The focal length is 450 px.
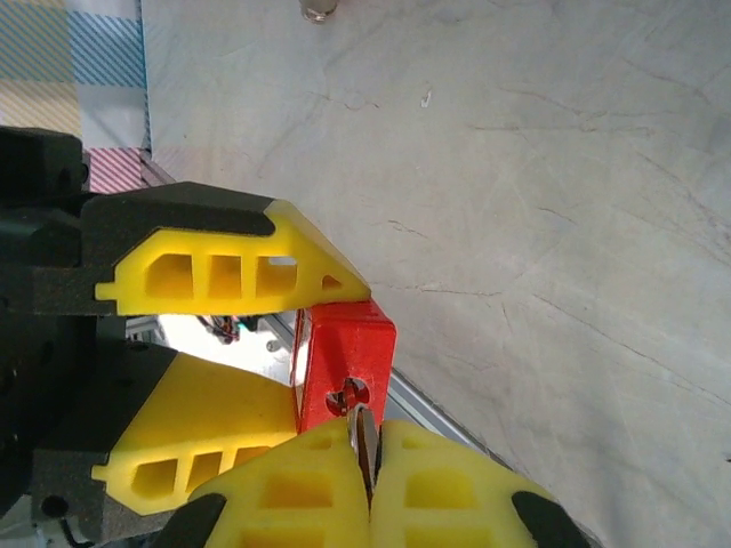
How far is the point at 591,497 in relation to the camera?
0.650ft

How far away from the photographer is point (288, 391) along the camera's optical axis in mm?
140

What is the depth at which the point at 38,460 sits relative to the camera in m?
0.100

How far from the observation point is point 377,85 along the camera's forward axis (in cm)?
25.5

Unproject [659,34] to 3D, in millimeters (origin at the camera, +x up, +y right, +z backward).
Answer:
(80, 99, -147)

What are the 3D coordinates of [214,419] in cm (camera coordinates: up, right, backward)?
(-3.9, -3.9, -12.0)

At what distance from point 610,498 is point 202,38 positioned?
0.480 meters

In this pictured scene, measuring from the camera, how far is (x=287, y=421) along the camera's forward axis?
4.90 inches

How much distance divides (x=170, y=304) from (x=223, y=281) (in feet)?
0.041

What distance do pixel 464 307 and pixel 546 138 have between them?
9.3 centimetres

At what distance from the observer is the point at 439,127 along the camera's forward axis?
0.227m

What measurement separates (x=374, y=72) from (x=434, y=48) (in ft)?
0.153

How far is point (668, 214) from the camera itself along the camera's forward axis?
155 mm

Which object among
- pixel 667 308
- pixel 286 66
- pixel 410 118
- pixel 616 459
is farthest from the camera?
pixel 286 66

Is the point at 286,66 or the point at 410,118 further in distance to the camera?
the point at 286,66

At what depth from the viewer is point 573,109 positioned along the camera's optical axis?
17.3cm

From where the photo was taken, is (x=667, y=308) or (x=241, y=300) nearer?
(x=241, y=300)

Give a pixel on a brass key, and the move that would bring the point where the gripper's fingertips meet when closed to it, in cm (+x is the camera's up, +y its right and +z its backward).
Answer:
(363, 440), offset (0.6, -0.1, 1.3)
